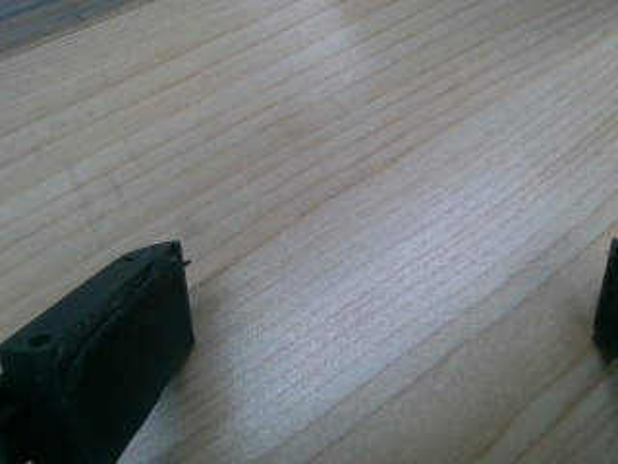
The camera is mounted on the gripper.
Pixel <284, 254> is at a depth of 4.2 inches.
The camera sees pixel <143, 57> at a depth of 5.6 inches.
Looking at pixel <387, 370> and pixel <14, 126>, what sits nearer the lens is pixel <387, 370>.
Between pixel <300, 343> and pixel <576, 93>, the one that lies farther from the camera is pixel <576, 93>.
